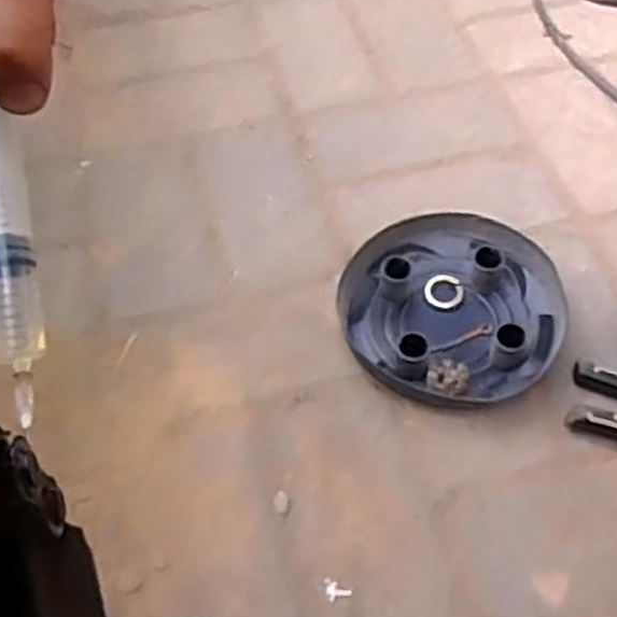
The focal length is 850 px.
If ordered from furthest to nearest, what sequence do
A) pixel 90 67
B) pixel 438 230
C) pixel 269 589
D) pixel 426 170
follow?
pixel 90 67 → pixel 426 170 → pixel 438 230 → pixel 269 589

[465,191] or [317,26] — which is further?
[317,26]

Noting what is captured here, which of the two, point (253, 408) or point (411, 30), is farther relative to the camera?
point (411, 30)

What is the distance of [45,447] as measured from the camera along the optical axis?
22.73 inches

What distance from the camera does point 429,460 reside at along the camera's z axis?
588 millimetres

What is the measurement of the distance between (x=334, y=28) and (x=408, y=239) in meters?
0.32

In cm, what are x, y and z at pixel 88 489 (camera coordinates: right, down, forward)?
(-14.6, 12.0, 56.8)

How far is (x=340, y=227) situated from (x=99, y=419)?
0.835ft

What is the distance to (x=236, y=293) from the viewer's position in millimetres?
679

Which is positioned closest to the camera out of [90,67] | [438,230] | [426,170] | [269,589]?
[269,589]

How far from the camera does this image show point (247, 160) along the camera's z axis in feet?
2.52

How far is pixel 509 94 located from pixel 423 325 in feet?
0.95

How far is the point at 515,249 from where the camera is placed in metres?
0.66

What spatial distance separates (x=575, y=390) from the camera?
23.99 inches

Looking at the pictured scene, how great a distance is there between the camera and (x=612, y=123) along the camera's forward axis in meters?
0.78

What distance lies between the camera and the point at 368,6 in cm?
91.3

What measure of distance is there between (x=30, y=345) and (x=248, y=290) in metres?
0.41

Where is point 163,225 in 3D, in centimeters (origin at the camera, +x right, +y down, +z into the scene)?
(-12.4, -7.1, 72.2)

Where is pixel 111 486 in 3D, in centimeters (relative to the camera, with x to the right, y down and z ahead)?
(-13.2, 11.9, 57.1)

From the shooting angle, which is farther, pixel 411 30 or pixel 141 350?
pixel 411 30

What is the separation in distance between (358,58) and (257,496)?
47.4cm

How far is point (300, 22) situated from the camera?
89.0cm

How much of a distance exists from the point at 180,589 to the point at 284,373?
17.0 cm
